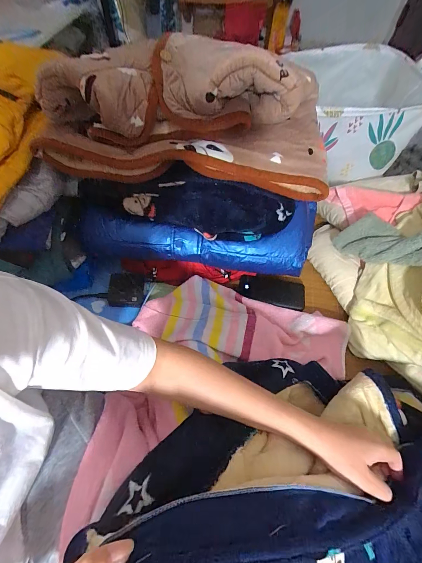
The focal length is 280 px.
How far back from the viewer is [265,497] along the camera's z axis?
26.0cm

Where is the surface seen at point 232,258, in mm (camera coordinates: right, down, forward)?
(43, -46, 563)

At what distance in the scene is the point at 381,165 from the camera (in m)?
0.861

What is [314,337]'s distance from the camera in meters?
0.611

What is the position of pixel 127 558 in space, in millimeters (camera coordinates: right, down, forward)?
(-58, 191, 194)

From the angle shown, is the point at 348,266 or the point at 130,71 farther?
the point at 348,266

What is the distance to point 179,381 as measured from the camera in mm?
342

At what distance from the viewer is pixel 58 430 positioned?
1.216ft

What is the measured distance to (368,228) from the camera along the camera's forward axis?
0.644 metres

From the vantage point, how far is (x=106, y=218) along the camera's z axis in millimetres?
564

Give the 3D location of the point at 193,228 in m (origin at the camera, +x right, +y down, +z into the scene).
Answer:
(-0.033, -0.100, 0.535)

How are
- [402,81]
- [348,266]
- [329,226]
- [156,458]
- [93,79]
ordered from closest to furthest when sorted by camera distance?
[156,458] < [93,79] < [348,266] < [329,226] < [402,81]

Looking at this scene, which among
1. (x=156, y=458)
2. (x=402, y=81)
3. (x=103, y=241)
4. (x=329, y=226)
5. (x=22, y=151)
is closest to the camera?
(x=156, y=458)

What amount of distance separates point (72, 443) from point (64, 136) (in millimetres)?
451

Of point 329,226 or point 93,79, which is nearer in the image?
point 93,79

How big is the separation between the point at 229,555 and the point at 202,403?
0.153 meters

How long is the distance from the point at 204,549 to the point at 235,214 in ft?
1.457

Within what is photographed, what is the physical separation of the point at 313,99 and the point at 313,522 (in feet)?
2.159

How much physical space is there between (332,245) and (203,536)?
2.236 feet

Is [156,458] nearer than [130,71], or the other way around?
[156,458]

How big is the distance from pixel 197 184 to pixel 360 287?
1.472 feet

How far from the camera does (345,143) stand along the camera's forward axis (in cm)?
79.3

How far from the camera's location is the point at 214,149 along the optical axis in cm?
42.7
